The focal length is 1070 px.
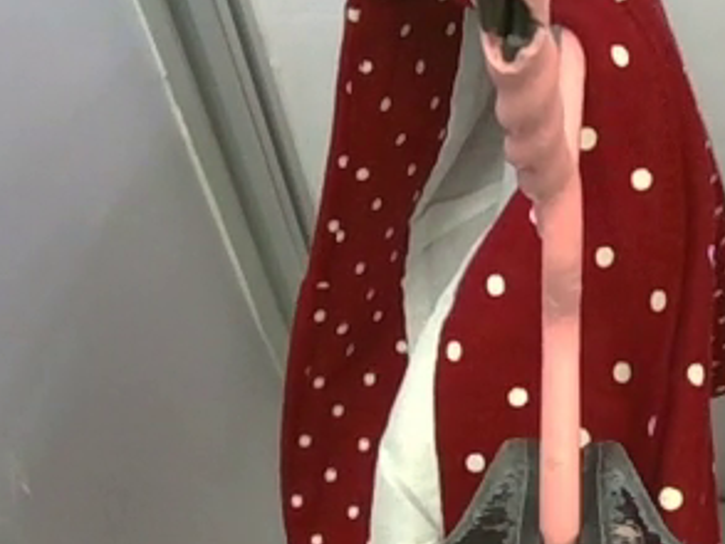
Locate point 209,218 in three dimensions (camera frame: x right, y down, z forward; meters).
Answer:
(-0.063, -0.022, 0.482)

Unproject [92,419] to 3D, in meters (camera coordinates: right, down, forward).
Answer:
(-0.092, 0.052, 0.399)

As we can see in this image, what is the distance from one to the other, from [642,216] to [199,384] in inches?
13.51

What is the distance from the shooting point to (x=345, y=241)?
23.2cm

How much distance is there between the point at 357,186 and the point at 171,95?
23.5 cm

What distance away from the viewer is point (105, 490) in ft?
1.330

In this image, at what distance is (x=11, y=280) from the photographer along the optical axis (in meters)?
0.356

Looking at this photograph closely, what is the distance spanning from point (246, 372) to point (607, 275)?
1.242 feet

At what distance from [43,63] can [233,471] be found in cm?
21.2

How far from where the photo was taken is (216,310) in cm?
48.9

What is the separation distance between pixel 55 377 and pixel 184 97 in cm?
12.9

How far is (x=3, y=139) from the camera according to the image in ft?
1.157

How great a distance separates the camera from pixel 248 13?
44.3cm

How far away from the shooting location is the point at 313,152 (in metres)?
0.487

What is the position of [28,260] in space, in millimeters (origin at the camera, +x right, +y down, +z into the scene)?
(-102, -3, 365)

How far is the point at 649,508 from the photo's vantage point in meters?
0.108

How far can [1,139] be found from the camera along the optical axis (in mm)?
351
